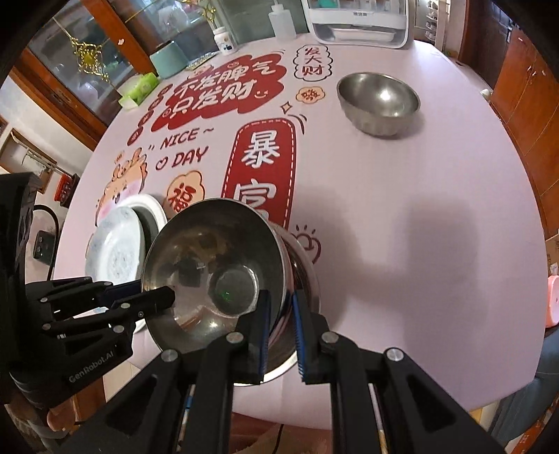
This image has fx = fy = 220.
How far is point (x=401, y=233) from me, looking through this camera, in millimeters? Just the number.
201
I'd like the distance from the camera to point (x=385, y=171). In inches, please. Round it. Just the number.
9
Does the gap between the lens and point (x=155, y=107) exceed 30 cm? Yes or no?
Yes.
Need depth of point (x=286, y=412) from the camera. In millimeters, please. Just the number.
171
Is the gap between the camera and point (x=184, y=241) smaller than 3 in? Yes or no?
No.
